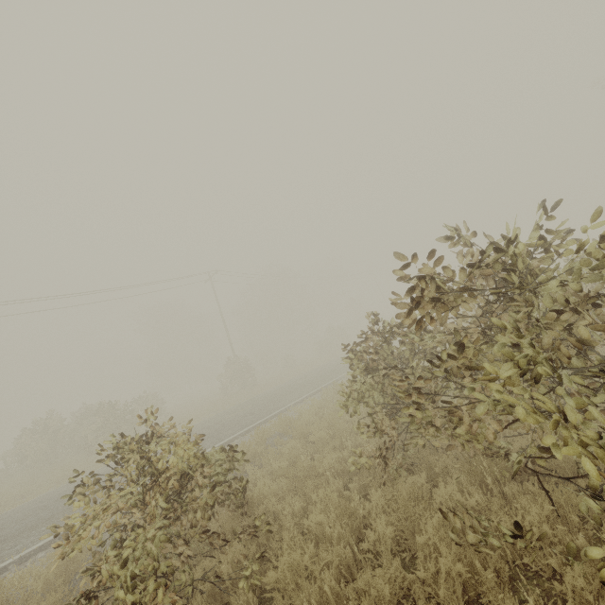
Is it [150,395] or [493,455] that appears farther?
[150,395]

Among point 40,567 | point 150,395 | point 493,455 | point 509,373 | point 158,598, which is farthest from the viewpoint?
point 150,395

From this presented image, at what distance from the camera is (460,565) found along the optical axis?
295 cm

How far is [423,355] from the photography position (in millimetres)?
5812

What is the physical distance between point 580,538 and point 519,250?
115 inches

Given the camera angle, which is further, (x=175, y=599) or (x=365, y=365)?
(x=365, y=365)

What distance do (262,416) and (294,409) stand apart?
5.02ft

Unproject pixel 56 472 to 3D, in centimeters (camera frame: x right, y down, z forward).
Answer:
(-1304, 898, 1602)

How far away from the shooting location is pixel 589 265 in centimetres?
261

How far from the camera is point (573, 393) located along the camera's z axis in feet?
11.1

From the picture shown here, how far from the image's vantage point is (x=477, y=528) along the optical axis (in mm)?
3082

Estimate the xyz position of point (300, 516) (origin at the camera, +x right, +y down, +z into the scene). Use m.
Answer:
(-0.04, 3.76, 5.31)

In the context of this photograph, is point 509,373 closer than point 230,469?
Yes

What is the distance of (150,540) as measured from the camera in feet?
12.5

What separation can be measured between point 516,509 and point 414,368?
2280mm

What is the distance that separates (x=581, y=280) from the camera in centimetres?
276

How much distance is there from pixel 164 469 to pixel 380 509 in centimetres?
318

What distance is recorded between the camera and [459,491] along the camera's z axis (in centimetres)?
455

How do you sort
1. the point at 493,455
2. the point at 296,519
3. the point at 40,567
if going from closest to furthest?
the point at 493,455 < the point at 296,519 < the point at 40,567

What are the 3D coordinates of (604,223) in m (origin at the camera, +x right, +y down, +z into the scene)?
(2.54, -0.66, 2.54)
